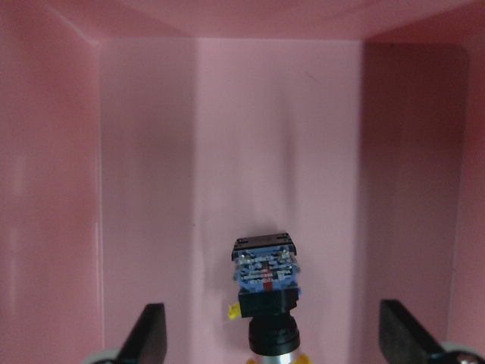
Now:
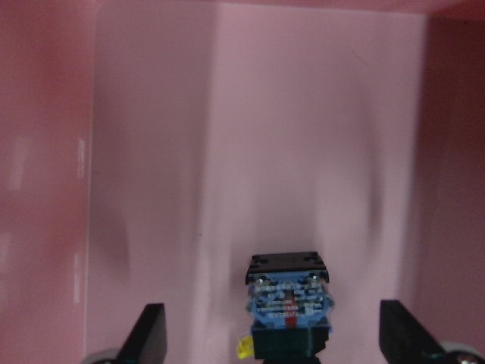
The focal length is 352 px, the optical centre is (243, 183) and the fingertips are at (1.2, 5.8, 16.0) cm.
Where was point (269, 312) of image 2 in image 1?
[250, 279]
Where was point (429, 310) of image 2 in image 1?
[378, 272]
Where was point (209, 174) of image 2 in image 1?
[198, 175]
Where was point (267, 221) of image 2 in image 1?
[246, 210]
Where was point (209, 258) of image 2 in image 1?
[202, 243]
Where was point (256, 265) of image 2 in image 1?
[239, 244]
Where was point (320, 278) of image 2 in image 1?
[289, 251]
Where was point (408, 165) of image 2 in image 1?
[355, 161]
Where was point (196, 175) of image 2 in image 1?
[188, 176]
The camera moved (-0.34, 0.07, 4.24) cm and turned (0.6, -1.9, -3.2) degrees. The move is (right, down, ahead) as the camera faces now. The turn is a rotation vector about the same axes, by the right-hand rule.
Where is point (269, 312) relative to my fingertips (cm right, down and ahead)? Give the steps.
Match in image 1: (250, 279)
Lens distortion: small
With the camera's turn undone = (250, 279) rotated by (-0.6, 1.9, 3.2) degrees = (256, 284)
Parallax in y = 284 − 312 = -28 px
Pixels from centre = 284 − 183 = 101 px
Depth = (focal length × move down − pixels from centre × move ahead) ÷ parallax = (352 × 0.07 − 101 × 4.24) ÷ (-28) = (24.64 − 428.24) ÷ (-28) = -403.6 ÷ (-28) = 14.4 cm
Right of the camera = (x − centre x) × depth ÷ focal length = (269 − 243) × 14.4 ÷ 352 = 1.1 cm
Down from the camera = (y − centre y) × depth ÷ focal length = (312 − 183) × 14.4 ÷ 352 = 5.3 cm
Offset = (right, down, depth) − fingertips = (1.1, 5.3, 14.4) − (1.2, 5.8, 16.0) = (-0.1, -0.5, -1.6) cm
Is that point where the fingertips would close? yes
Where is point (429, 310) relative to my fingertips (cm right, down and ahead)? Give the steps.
Match in image 1: (378, 272)
Lens distortion: small
With the camera's turn undone = (378, 272) rotated by (-0.6, 1.9, 3.2) degrees = (387, 285)
Parallax in x = 387 − 429 = -42 px
Pixels from centre = 387 − 243 = 144 px
Depth = (focal length × move right − pixels from centre × move ahead) ÷ parallax = (352 × (-0.34) − 144 × 4.24) ÷ (-42) = (-119.68 − 610.56) ÷ (-42) = -730.24 ÷ (-42) = 17.4 cm
Right of the camera = (x − centre x) × depth ÷ focal length = (429 − 243) × 17.4 ÷ 352 = 9.2 cm
Down from the camera = (y − centre y) × depth ÷ focal length = (310 − 183) × 17.4 ÷ 352 = 6.3 cm
Offset = (right, down, depth) − fingertips = (9.2, 6.3, 17.4) − (1.2, 5.8, 16.0) = (8.0, 0.5, 1.4) cm
Is that point where the fingertips would close? no
